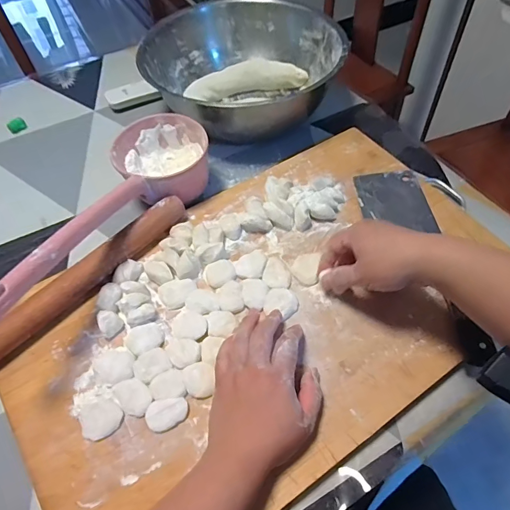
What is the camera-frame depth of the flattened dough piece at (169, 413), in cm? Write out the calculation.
Opposite edges: (144, 414), (187, 414)
Actual size across the view: about 4.1 cm
Apparent size = 187 - 144 = 43 px
Focal length: about 380 px
Depth = focal length * actual size / apparent size = 380 * 4.1 / 43 = 36.2 cm
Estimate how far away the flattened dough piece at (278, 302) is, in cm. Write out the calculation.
Opposite edges: (263, 305), (298, 305)
Actual size across the view: about 3.9 cm
Apparent size = 298 - 263 = 35 px
Depth = focal length * actual size / apparent size = 380 * 3.9 / 35 = 42.3 cm
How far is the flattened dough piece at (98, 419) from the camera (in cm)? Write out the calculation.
Opposite edges: (80, 428), (121, 408)
Actual size across the view: about 4.3 cm
Apparent size = sqrt((121 - 80)^2 + (428 - 408)^2) = 46 px
Depth = focal length * actual size / apparent size = 380 * 4.3 / 46 = 35.5 cm
